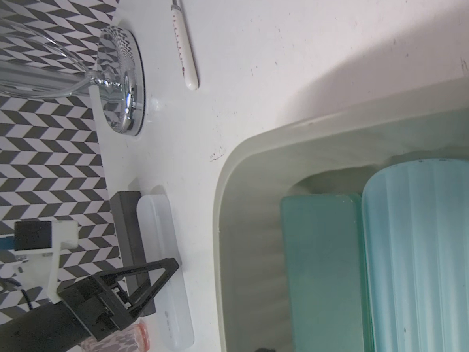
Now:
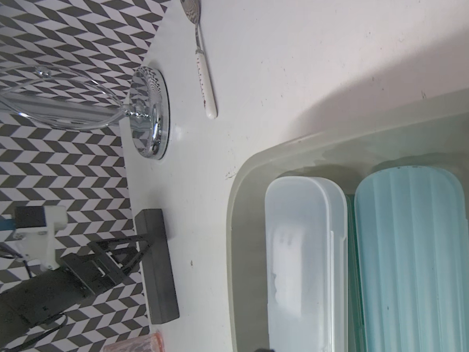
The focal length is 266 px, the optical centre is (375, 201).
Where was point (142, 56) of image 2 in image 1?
[110, 15]
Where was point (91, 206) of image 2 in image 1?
[62, 185]
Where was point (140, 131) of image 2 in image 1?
[113, 103]
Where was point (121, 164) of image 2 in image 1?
[93, 140]
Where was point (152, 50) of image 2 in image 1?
[121, 7]
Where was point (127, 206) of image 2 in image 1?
[102, 186]
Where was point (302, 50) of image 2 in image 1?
[302, 5]
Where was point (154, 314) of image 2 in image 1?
hidden
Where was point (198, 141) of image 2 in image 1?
[178, 116]
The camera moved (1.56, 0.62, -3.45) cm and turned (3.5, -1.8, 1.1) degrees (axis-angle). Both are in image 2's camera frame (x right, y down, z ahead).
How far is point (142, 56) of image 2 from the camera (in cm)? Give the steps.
Match in image 1: (110, 15)
Lens distortion: small, but non-square pixels can throw off triangulation
Depth ≈ 49.5 cm
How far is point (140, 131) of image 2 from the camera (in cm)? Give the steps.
Match in image 1: (113, 103)
Lens distortion: small, but non-square pixels can throw off triangulation
Depth ≈ 46.2 cm
